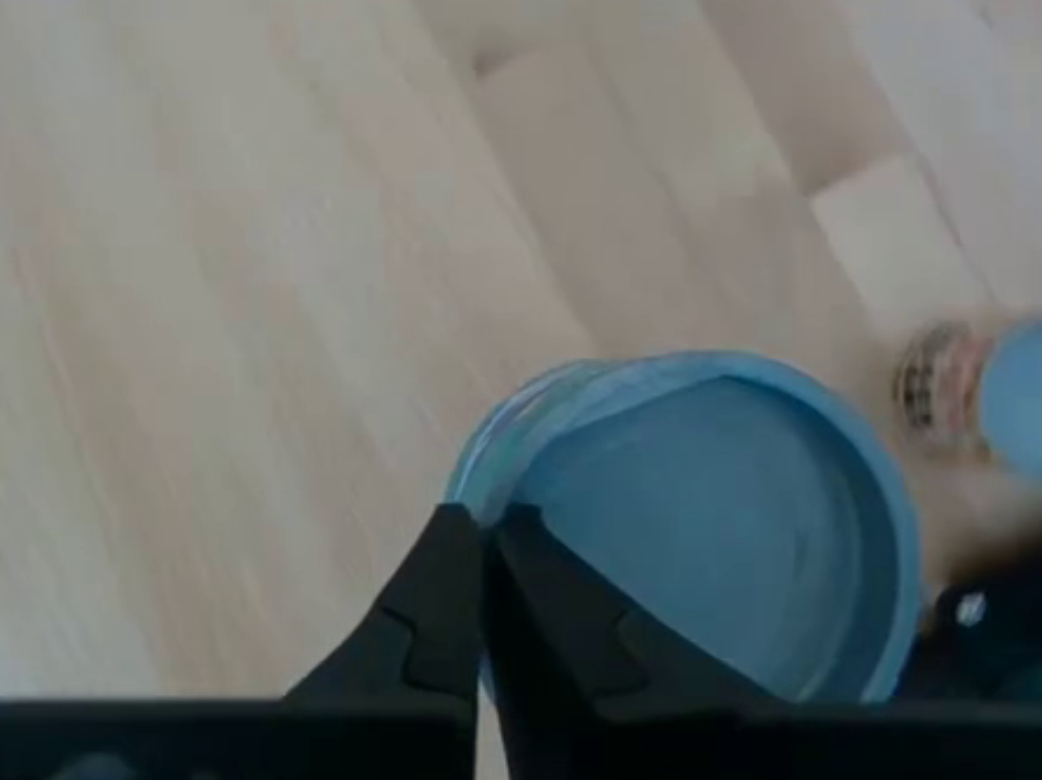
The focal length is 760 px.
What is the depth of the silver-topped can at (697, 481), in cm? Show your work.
True size ~ 7.4 cm
Edges: (532, 385), (918, 610)
Apparent size = sqrt((918 - 532)**2 + (610 - 385)**2) = 447 px
Depth = focal length * true size / apparent size = 760 * 7.4 / 447 = 12.6 cm
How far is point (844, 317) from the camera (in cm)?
32.3
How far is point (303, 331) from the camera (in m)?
0.198
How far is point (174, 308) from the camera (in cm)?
20.2
